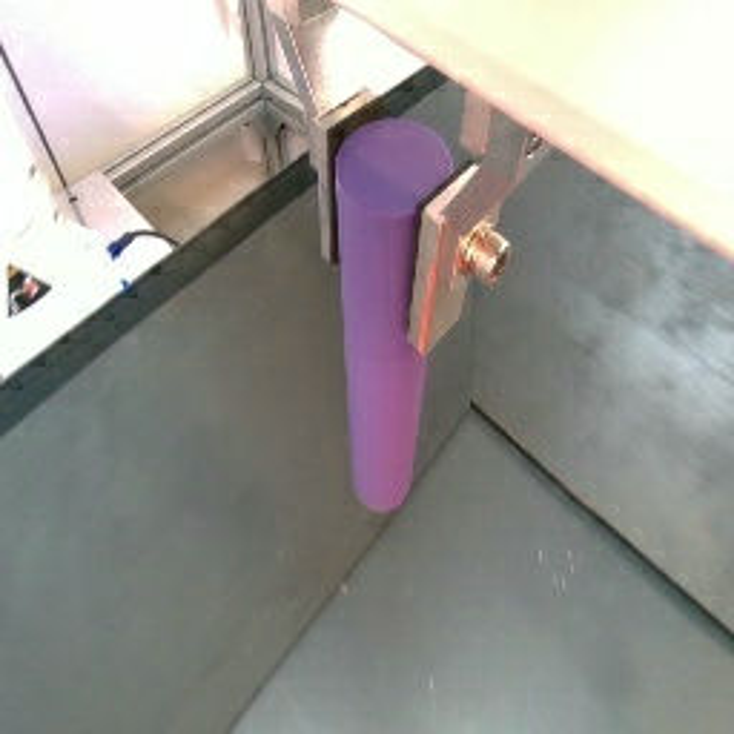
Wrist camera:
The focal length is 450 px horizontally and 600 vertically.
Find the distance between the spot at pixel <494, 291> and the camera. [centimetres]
Seen from the camera, the spot at pixel <494, 291> lies at a depth of 42.2 cm.
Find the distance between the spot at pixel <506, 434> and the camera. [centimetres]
Seen from the camera, the spot at pixel <506, 434> lies at a depth of 42.6 cm.
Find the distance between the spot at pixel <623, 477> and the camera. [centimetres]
Seen from the camera, the spot at pixel <623, 477> lies at a depth of 36.5 cm.
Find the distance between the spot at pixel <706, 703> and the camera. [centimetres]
Seen from the camera, the spot at pixel <706, 703> lies at a depth of 31.9 cm.
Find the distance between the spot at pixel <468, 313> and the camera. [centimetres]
Seen from the camera, the spot at pixel <468, 313> lies at a depth of 42.5 cm.
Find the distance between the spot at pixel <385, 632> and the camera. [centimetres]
Seen from the camera, the spot at pixel <385, 632> lies at a depth of 34.7 cm.
